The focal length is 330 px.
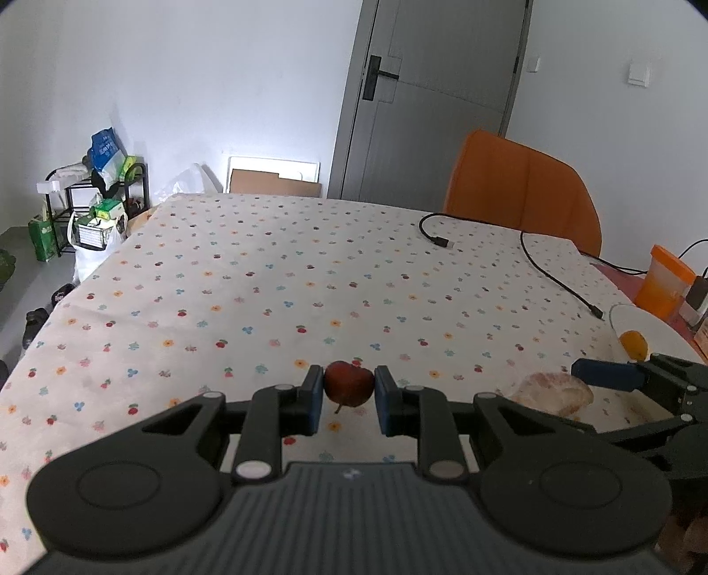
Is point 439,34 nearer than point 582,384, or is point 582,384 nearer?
point 582,384

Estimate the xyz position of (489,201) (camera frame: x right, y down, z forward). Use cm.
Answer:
(29.5, -20.3, 65.2)

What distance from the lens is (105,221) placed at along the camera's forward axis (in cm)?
113.6

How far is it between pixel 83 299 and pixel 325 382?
21.5cm

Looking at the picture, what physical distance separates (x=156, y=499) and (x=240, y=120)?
1.665 meters

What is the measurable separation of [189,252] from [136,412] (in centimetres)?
18.0

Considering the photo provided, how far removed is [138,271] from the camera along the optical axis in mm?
246

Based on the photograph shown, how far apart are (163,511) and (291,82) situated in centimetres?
164.8

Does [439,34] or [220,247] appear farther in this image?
[439,34]

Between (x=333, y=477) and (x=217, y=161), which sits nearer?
(x=333, y=477)

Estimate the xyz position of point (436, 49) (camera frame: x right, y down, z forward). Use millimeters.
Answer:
(406, -1192, 1232)

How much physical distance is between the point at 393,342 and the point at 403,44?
5.180ft

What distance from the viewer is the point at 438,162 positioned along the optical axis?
62.01 inches

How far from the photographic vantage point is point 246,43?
114.8 centimetres

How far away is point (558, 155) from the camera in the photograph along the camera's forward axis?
112.8cm

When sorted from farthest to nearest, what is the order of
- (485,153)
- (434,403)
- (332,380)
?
(485,153), (332,380), (434,403)

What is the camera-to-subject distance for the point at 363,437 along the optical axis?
0.541 feet

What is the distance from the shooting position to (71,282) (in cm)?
120.4

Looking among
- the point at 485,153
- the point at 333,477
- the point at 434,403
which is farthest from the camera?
the point at 485,153

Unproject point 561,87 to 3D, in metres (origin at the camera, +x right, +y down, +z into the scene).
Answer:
(0.926, -0.923, 1.026)

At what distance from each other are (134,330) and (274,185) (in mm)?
1439

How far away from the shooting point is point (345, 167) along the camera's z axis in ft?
5.078

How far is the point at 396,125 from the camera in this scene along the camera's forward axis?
1.449 metres
